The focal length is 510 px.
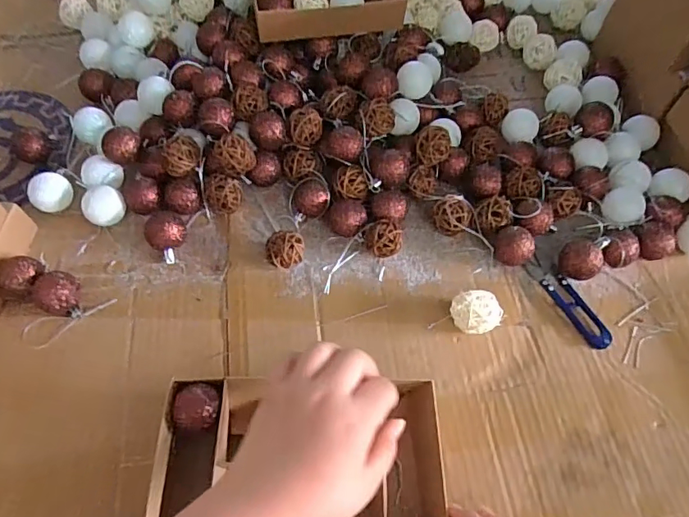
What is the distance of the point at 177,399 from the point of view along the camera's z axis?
15.13 inches

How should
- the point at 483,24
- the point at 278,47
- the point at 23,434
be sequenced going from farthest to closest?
the point at 483,24 > the point at 278,47 > the point at 23,434

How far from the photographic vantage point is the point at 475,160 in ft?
1.797

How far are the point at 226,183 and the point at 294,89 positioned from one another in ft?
0.451

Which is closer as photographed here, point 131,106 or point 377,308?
point 377,308

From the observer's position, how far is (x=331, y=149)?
50.6 centimetres

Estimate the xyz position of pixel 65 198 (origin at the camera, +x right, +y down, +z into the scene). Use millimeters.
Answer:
(-278, -60, 506)

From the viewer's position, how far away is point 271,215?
51.9 centimetres

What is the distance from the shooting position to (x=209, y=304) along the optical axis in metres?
0.470

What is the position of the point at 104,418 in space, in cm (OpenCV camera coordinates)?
(-19.6, 13.0, 41.6)

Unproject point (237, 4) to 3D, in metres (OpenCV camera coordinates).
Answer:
(-0.125, -0.297, 0.595)

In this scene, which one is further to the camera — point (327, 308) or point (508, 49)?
point (508, 49)

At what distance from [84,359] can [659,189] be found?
1.894 feet

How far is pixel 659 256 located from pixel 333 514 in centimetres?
39.3

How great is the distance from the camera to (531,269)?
0.496m

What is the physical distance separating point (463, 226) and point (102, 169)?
0.361m

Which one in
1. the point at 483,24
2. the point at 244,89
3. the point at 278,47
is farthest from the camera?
the point at 483,24

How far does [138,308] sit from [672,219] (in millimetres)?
513

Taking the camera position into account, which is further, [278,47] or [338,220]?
[278,47]

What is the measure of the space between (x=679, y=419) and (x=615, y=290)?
0.403 feet

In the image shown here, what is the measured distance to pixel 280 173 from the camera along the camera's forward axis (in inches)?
20.63

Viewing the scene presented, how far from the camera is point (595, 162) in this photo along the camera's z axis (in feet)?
1.780

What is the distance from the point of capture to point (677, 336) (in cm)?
46.6
